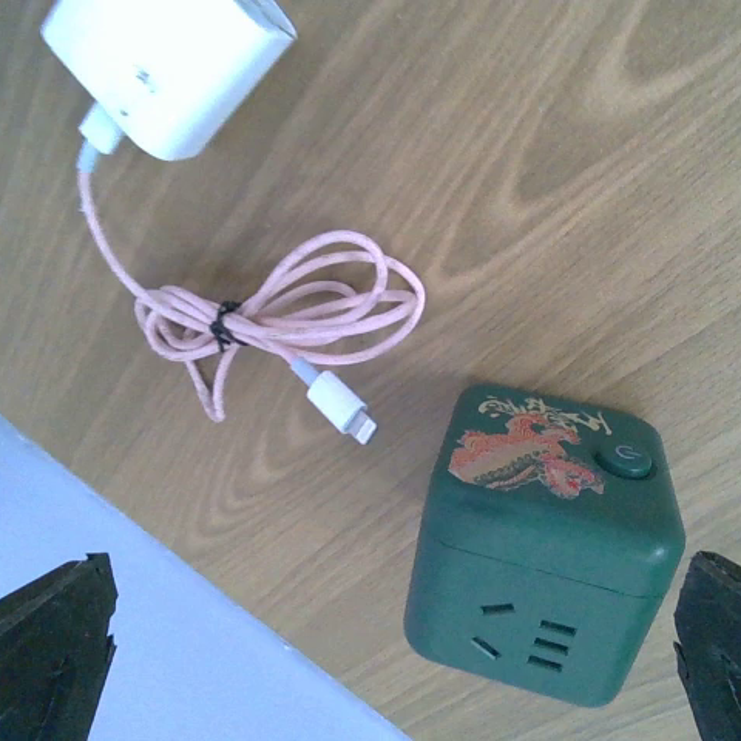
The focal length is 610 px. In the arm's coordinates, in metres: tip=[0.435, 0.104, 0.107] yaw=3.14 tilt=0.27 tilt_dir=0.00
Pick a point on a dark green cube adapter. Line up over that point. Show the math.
Dark green cube adapter: at (553, 536)
Where the gripper would land: (477, 357)
Gap right in the image: about 0.025 m
Gap up in the image: about -0.015 m
Image right, in the arm's axes = (cos(yaw), sin(yaw)) = (cos(3.14), sin(3.14)) = (-1.000, 0.002)
Image up, in the arm's axes = (-sin(yaw), cos(yaw)) = (-0.002, -1.000)
Move = gap right * image right + gap up * image up = 0.025 * (-1.000, 0.002) + (-0.015) * (-0.002, -1.000) = (-0.025, 0.015) m
Goal = tip + move = (0.435, 0.104) + (-0.025, 0.015) = (0.410, 0.119) m
Distance to move = sqrt((-0.025)^2 + 0.015^2) = 0.029 m
Lined up already (within 0.02 m)? 0.029 >= 0.02, so no
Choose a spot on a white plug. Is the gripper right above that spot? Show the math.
White plug: at (169, 68)
Where the gripper would land: (477, 357)
Gap right in the image: about -0.070 m
Gap up in the image: about 0.077 m
Image right, in the arm's axes = (cos(yaw), sin(yaw)) = (cos(3.14), sin(3.14)) = (-1.000, 0.002)
Image up, in the arm's axes = (-sin(yaw), cos(yaw)) = (-0.002, -1.000)
Move = gap right * image right + gap up * image up = -0.070 * (-1.000, 0.002) + 0.077 * (-0.002, -1.000) = (0.070, -0.077) m
Goal = tip + move = (0.435, 0.104) + (0.070, -0.077) = (0.505, 0.027) m
Distance to move = sqrt(0.070^2 + (-0.077)^2) = 0.104 m
Lined up (within 0.02 m)? 0.104 >= 0.02, so no
